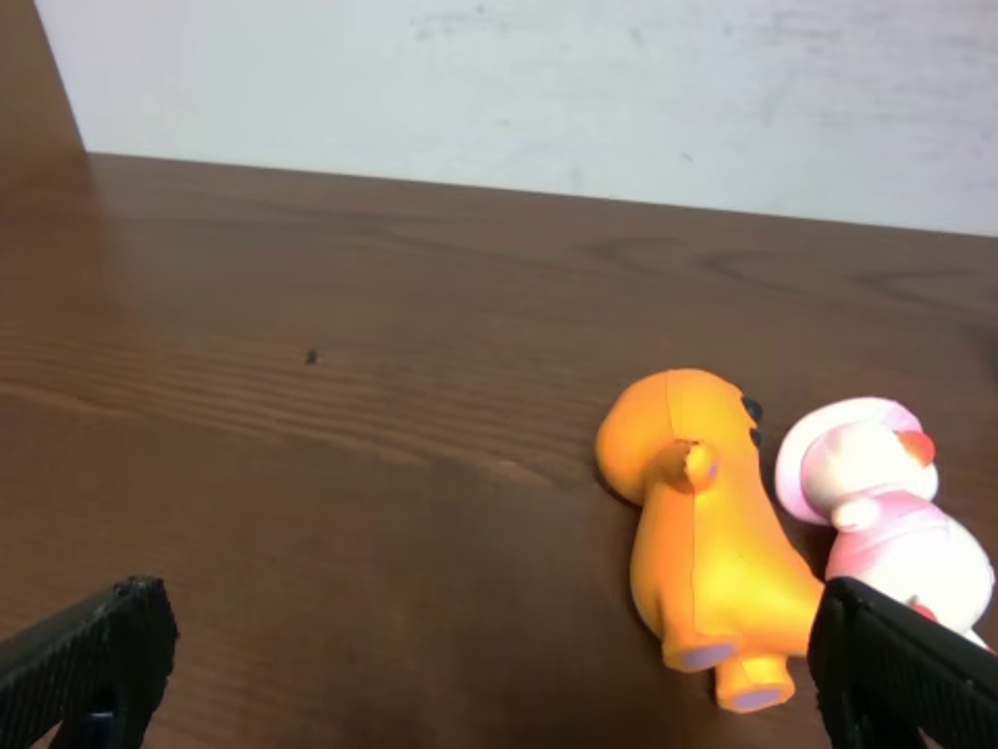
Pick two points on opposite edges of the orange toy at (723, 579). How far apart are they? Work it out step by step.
Physical size ≈ 13.1 cm
Edges: (652, 378), (768, 705)
Apparent size = sqrt((768 - 652)^2 + (705 - 378)^2) = 347 px
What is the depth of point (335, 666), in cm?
25.1
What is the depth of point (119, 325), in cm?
43.2
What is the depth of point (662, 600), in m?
0.232
